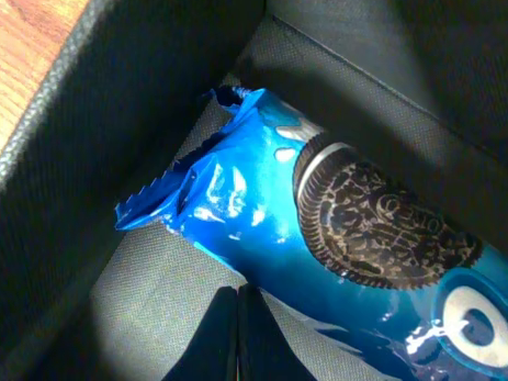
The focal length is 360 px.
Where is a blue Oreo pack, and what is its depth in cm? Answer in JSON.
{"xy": [273, 198], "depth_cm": 8.2}
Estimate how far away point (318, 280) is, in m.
0.081
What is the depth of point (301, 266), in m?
0.081
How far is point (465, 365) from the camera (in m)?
0.074
